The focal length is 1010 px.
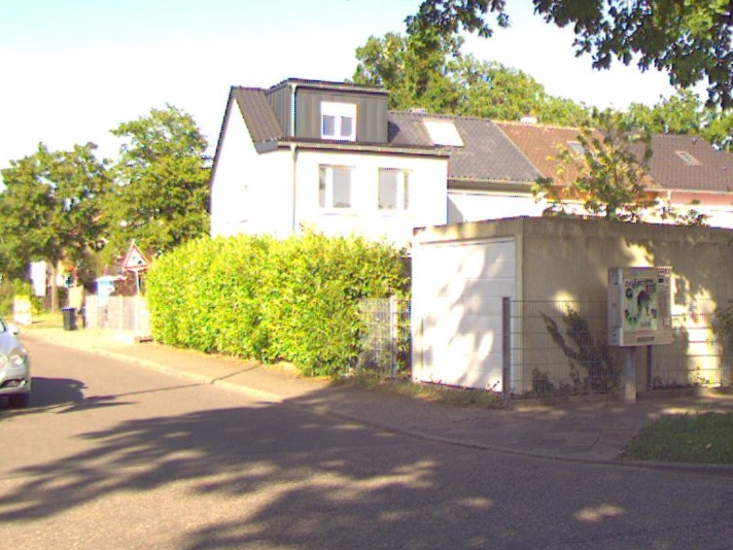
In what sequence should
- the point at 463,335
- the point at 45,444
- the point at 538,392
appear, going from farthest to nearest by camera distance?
the point at 463,335 > the point at 538,392 > the point at 45,444

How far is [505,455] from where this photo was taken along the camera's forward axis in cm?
918

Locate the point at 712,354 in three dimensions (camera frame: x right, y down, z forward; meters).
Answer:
(5.37, 1.19, 15.41)

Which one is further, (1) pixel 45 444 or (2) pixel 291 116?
(2) pixel 291 116

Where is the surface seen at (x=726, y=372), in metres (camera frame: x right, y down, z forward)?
(5.55, 1.44, 15.31)

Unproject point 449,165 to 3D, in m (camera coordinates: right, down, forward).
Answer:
(2.94, -3.68, 35.45)

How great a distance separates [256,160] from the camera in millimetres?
33483

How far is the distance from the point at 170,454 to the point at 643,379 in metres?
7.65

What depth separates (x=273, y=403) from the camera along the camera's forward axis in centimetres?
1356

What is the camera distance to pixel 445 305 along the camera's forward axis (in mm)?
15350

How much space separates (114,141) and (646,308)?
4968 centimetres

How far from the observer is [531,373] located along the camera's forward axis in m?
13.7

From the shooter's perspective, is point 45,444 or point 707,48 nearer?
point 45,444

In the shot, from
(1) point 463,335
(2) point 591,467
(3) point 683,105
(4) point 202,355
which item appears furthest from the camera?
(3) point 683,105

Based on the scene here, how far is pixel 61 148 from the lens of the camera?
6486cm

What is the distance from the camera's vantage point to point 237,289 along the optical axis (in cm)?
2191

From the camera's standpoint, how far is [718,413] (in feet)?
35.7

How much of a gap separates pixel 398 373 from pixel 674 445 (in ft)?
22.5

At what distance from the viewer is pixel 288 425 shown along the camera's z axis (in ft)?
36.6

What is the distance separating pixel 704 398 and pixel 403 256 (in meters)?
6.60

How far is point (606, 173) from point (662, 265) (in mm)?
13291

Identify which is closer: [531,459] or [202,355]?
[531,459]

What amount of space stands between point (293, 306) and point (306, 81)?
1726 cm
